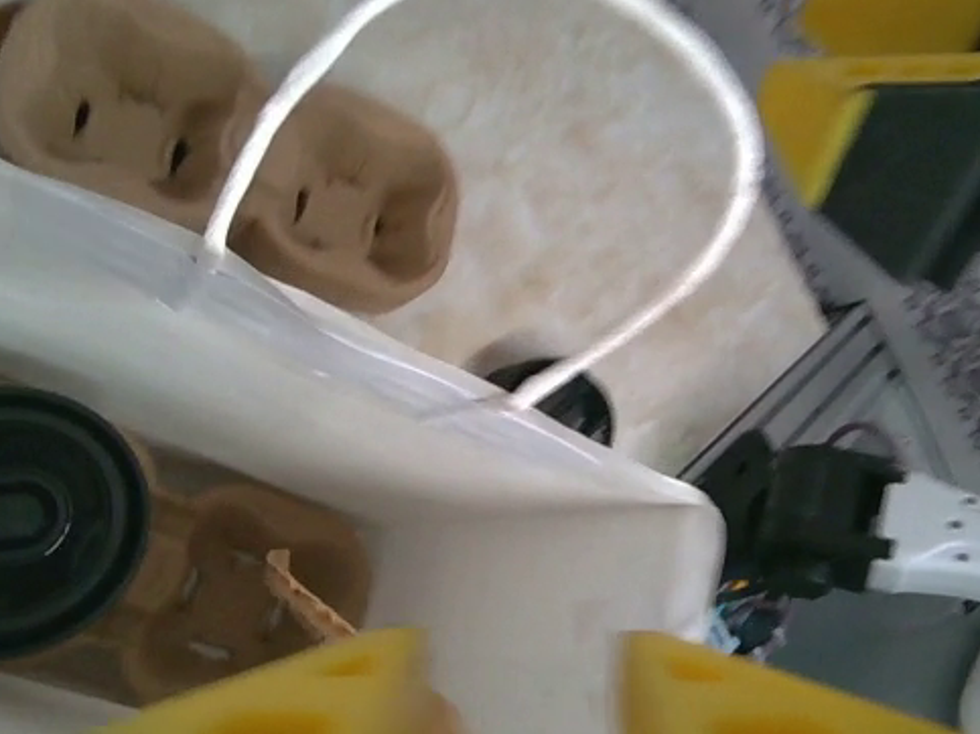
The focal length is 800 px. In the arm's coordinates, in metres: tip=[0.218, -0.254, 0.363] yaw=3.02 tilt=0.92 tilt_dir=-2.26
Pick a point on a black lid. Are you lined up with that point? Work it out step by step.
Black lid: pixel (3, 522)
Where the gripper would land if lowered vertically: (105, 617)
Offset right in the image ≈ -0.046 m
Offset up in the image ≈ 0.030 m
Image right, in the arm's axes = (cos(yaw), sin(yaw)) = (cos(3.02), sin(3.02)) = (-0.993, 0.121)
Image up, in the arm's axes = (-sin(yaw), cos(yaw)) = (-0.121, -0.993)
Move = offset right · image right + offset up · image up = -0.046 · (-0.993, 0.121) + 0.030 · (-0.121, -0.993) = (0.042, -0.035) m
New position = tip + move = (0.218, -0.254) + (0.042, -0.035) = (0.260, -0.289) m
Length of the move = √(0.042² + (-0.035)²) = 0.055 m
Lined up (within 0.02 m)? 0.055 ≥ 0.02, so no
